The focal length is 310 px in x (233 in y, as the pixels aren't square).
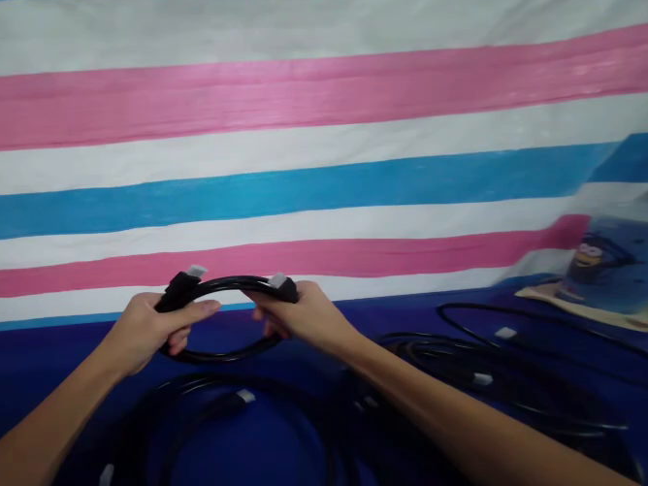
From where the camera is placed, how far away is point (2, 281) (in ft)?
0.94

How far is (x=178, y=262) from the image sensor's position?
0.38m

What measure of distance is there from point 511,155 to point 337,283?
0.27 meters

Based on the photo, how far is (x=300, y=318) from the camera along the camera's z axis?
278 mm

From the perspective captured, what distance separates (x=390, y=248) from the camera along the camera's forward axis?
486 millimetres

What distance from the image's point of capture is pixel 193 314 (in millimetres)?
225

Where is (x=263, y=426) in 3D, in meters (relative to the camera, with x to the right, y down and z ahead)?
(-0.044, 0.194, 0.242)

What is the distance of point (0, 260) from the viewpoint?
0.26 meters

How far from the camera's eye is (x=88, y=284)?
344 mm

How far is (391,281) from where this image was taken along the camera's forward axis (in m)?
0.51

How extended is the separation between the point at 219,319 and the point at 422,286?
0.970 feet

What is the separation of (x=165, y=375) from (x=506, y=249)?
0.50 metres

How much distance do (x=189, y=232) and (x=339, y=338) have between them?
22.8 cm

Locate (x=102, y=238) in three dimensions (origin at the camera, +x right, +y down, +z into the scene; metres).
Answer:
(-0.260, -0.010, 0.312)

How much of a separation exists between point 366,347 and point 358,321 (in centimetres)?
27.7

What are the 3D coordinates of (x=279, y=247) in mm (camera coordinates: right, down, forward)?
(-57, 8, 426)

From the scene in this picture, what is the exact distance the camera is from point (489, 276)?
0.57 metres

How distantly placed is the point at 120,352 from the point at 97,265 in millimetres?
217
